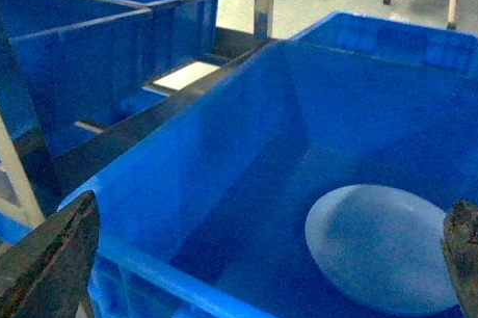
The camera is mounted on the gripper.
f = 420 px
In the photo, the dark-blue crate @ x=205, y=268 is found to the left of the gripper.
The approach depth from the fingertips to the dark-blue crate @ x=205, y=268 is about 22.8 cm.
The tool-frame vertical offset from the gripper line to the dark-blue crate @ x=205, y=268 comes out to 29.9 cm down.
